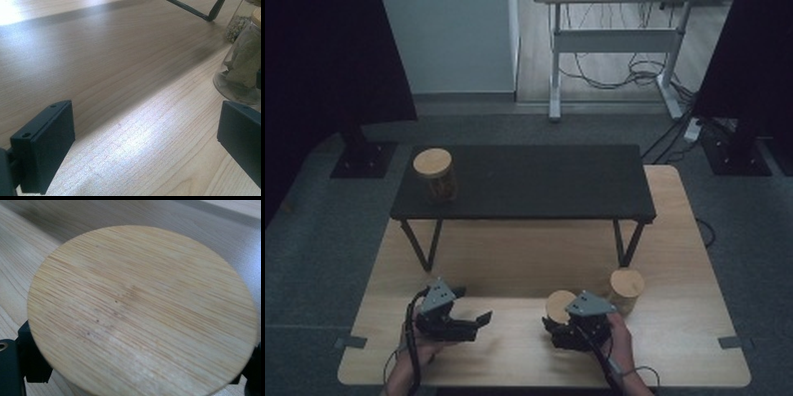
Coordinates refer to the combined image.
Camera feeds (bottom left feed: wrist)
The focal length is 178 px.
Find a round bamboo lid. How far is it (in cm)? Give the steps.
Pixel: (140, 306)
Opposite edges: (28, 310), (255, 310)
Apparent span = 255 − 28 = 227 px
Actual span ≈ 8.5 cm
Distance from the camera = focal length × actual span / apparent span = 178 × 8.5 / 227 = 6.7 cm
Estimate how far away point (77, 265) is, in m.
0.080
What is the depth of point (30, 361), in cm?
7.6
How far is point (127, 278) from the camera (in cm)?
7.4
